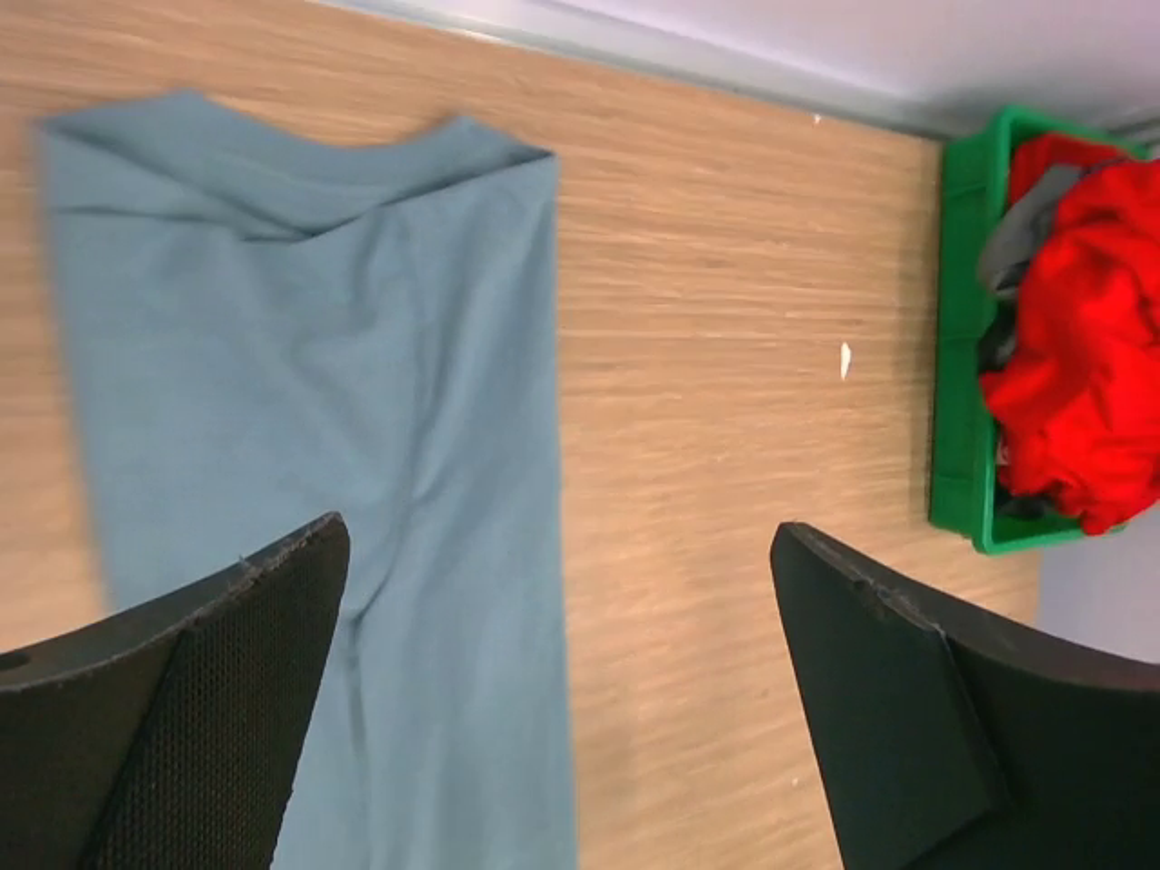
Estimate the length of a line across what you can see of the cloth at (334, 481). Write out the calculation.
Physical size ≈ 25.1 cm
Endpoints: (89, 488), (558, 476)
Size in pixels = sqrt((558 - 89)^2 + (488 - 476)^2) = 469 px
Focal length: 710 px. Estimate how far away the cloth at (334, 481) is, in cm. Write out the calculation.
Distance = focal length * physical size / size in pixels = 710 * 25.1 / 469 = 38.0 cm
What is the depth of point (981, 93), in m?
0.589
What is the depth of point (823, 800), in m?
0.604
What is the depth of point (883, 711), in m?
0.097
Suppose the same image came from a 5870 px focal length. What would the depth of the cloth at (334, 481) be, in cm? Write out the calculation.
Distance = focal length * physical size / size in pixels = 5870 * 25.1 / 469 = 314.2 cm
